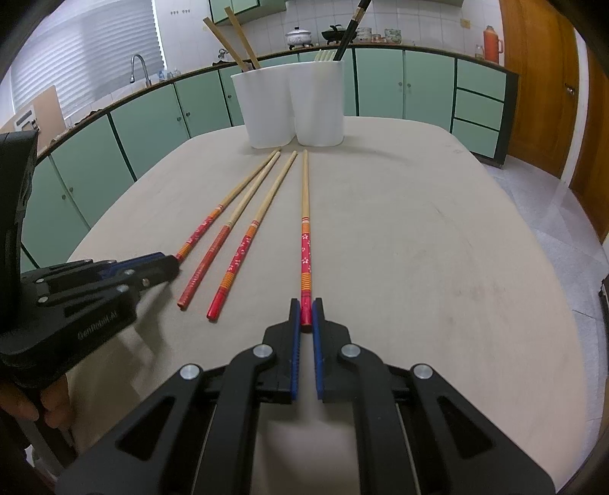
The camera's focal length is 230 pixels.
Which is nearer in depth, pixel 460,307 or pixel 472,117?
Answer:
pixel 460,307
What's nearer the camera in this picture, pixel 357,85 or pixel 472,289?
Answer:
pixel 472,289
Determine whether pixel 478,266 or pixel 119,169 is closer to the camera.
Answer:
pixel 478,266
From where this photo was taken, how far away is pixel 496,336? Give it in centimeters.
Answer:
9.7
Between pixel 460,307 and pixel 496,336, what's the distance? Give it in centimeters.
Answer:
3.2
